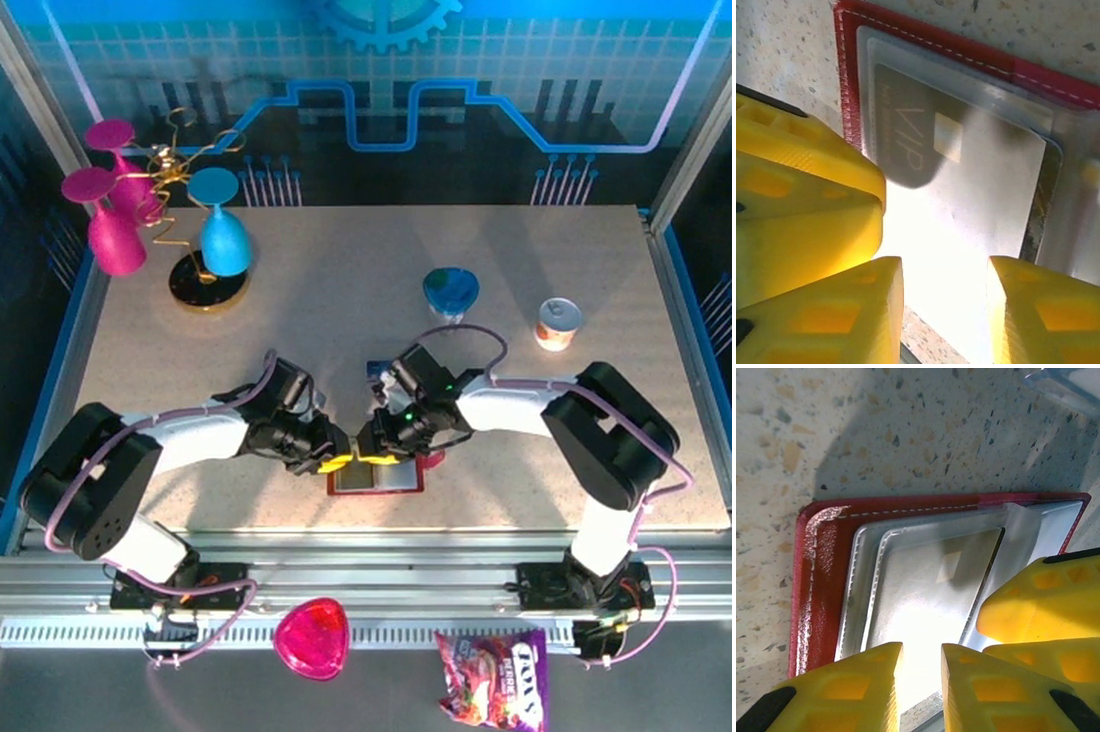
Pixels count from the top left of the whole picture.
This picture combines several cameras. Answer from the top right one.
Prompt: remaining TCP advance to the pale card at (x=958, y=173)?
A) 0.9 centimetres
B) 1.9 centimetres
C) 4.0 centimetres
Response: B

